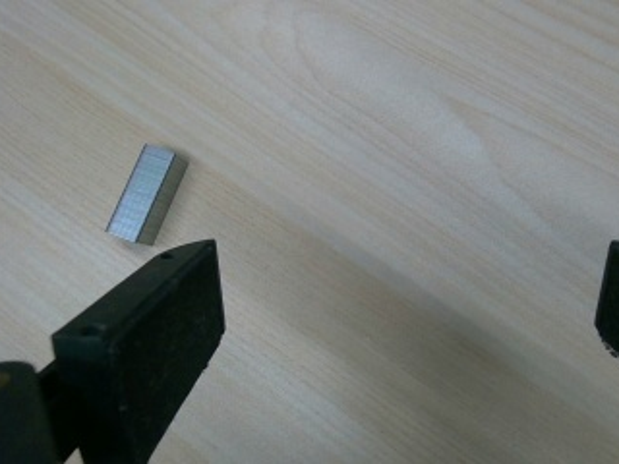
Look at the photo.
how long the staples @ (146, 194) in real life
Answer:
approx. 3.5 cm
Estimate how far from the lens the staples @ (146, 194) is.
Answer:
approx. 14.5 cm
